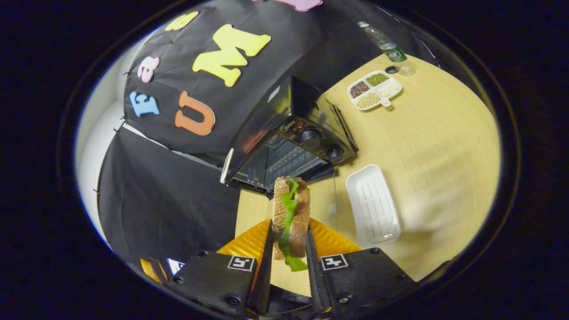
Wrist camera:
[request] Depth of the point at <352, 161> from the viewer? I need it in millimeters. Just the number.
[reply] 304
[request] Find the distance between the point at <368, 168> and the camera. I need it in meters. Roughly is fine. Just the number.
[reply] 0.22
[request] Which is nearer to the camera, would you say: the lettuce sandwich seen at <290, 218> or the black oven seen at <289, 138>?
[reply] lettuce sandwich
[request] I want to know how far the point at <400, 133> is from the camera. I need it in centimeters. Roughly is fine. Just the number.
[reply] 22
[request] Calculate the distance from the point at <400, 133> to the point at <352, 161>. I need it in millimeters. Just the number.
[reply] 135
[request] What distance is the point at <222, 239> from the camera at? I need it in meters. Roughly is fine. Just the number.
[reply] 0.95
